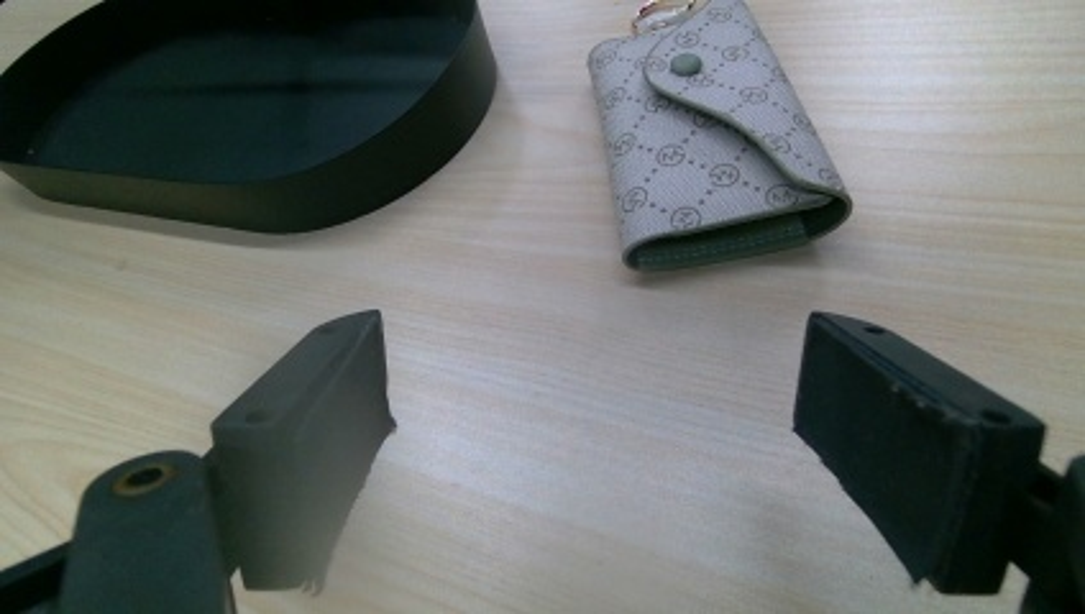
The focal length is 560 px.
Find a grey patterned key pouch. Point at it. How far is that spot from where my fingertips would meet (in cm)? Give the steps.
Where the fingertips would meet: pixel (585, 339), depth ~ 11.2 cm
Grey patterned key pouch: pixel (710, 141), depth ~ 17.0 cm
Ahead = object depth - fingertip depth = 17.0 - 11.2 = 5.8 cm
Right of the fingertips ~ 4.3 cm
Down from the fingertips ~ -5.7 cm
Straight-line distance = sqrt(ahead**2 + right**2 + down**2) = sqrt(5.8**2 + 4.3**2 + (-5.7)**2) = 9.2 cm
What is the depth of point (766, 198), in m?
0.157
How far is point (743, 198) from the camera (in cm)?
15.9
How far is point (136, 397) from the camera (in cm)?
19.8
